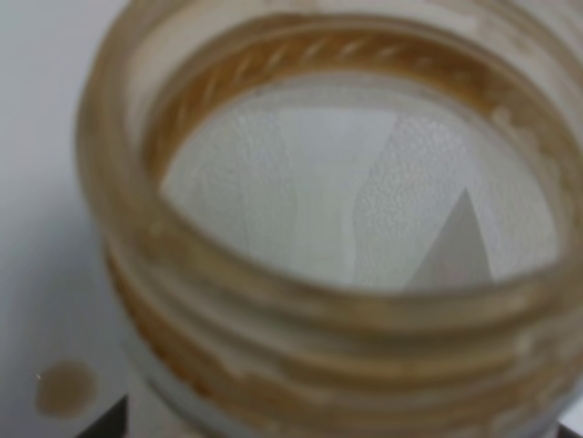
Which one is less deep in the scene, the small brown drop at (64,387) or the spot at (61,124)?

The small brown drop at (64,387).

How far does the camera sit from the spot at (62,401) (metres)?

0.165 metres.

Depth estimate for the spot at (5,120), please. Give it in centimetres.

21.5 centimetres.

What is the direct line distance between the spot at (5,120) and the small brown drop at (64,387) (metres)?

0.109 metres.

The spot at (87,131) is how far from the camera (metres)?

0.225 metres.

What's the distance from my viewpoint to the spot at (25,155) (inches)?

8.2 inches.

